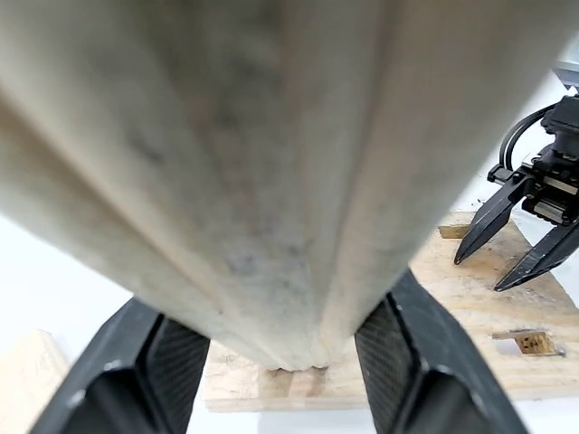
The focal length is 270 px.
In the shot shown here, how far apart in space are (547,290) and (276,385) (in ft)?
0.678

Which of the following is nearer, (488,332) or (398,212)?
(398,212)

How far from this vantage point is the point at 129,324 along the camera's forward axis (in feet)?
0.198

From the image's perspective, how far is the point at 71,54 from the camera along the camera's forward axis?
29mm

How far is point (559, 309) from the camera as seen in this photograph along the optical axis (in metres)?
0.187

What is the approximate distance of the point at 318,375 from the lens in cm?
12.6

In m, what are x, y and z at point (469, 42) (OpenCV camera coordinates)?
(0.019, -0.020, 0.028)

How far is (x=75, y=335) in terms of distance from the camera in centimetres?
17.8

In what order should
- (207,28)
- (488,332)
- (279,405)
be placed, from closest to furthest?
1. (207,28)
2. (279,405)
3. (488,332)

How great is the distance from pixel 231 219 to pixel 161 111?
1.7 cm

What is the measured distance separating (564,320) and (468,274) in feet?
0.207

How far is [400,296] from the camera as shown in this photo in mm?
62

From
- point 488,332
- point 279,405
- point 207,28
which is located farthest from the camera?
point 488,332

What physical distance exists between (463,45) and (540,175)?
246 millimetres

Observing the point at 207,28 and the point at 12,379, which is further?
the point at 12,379

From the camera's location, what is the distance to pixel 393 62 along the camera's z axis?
30 mm

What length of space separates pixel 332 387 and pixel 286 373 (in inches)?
0.86

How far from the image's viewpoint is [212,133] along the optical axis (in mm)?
33

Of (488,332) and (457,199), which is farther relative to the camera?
(488,332)

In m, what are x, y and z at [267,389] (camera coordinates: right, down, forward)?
(-0.011, 0.071, 0.123)

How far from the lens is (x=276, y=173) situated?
0.119 feet

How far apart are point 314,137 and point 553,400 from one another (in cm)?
23.2

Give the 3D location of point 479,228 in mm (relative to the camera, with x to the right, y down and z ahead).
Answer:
(143, -3, 208)
